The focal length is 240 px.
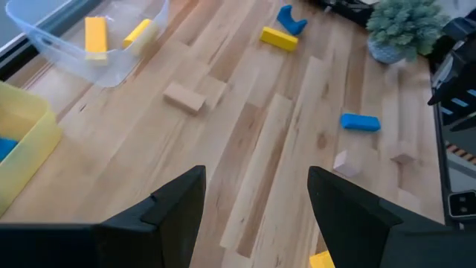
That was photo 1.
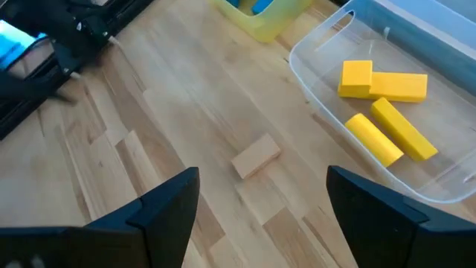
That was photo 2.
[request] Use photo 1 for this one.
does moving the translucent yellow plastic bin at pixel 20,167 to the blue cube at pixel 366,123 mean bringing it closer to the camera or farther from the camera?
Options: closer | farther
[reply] farther
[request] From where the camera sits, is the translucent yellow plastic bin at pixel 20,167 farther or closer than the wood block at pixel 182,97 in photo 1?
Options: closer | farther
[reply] closer
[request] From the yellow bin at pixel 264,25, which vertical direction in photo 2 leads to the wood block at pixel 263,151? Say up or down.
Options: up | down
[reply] down
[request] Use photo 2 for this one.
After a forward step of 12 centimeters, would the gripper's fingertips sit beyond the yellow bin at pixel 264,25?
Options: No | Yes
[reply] No
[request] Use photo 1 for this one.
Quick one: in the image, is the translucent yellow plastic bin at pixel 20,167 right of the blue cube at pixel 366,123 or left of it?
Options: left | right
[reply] left
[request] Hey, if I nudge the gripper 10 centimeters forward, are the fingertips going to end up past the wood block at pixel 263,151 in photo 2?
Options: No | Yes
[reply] No
